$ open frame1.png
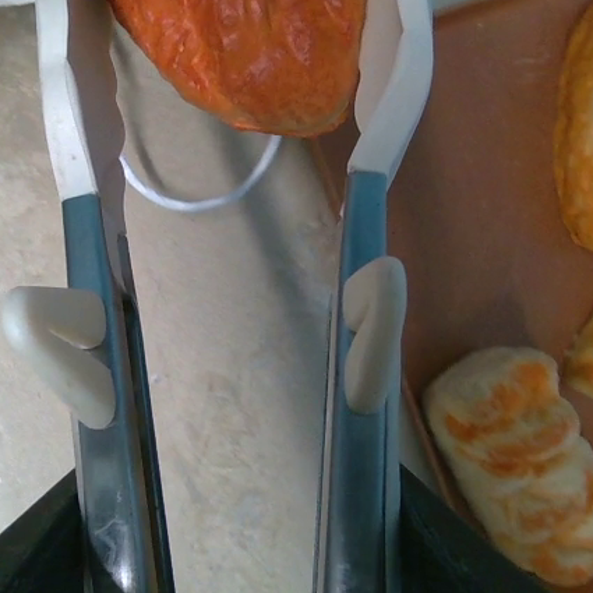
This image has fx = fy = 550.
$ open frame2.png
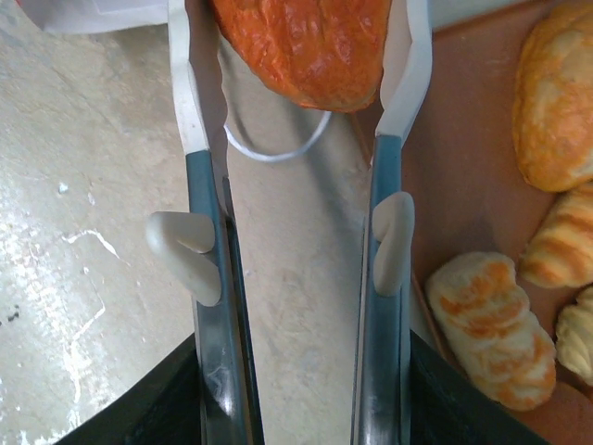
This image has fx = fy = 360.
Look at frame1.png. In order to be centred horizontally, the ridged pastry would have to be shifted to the left.
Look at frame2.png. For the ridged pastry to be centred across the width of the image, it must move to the left.
